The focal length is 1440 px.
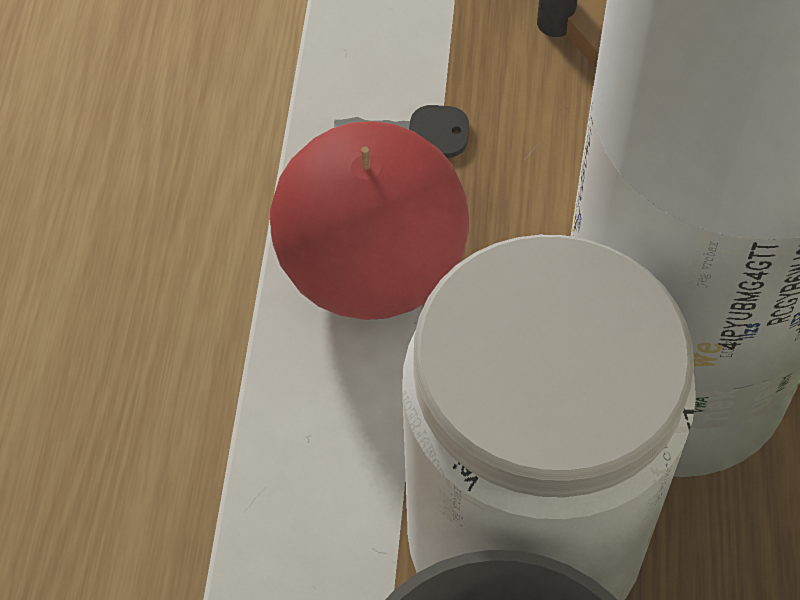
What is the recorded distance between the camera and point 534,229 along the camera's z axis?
0.569 meters

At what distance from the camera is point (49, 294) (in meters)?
1.310

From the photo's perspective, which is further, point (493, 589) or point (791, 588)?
point (791, 588)

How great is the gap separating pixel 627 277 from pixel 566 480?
0.063 meters

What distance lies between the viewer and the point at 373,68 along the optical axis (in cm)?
61.3

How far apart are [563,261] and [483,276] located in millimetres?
23

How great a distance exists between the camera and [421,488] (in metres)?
0.418

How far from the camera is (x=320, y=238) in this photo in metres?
0.500

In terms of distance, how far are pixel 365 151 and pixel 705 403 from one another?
0.466 ft

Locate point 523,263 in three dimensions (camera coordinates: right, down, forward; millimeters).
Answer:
(34, -10, 400)

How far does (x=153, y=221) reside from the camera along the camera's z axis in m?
1.349

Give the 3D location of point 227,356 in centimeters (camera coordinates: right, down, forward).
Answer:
(-15.3, 5.0, 127.3)

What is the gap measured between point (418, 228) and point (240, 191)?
2.892ft

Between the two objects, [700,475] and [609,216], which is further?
[700,475]

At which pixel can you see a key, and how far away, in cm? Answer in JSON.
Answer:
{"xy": [433, 127], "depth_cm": 59.1}

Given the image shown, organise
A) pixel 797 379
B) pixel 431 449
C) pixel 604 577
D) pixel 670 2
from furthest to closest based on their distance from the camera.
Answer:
pixel 797 379
pixel 604 577
pixel 431 449
pixel 670 2

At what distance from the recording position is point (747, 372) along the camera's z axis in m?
0.447

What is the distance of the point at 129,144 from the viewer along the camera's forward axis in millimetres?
1395
